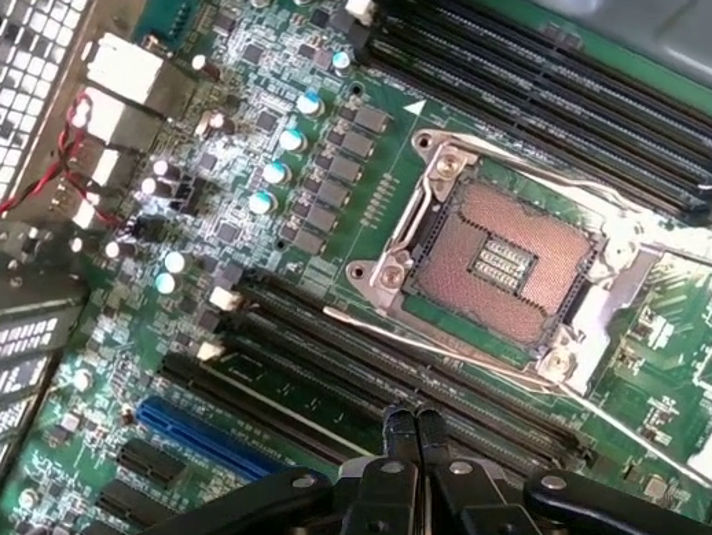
gripper aperture needed for the copper-toned processor socket?
Around 5.6 centimetres.
The motherboard is how far from the camera?
Around 21.2 centimetres.
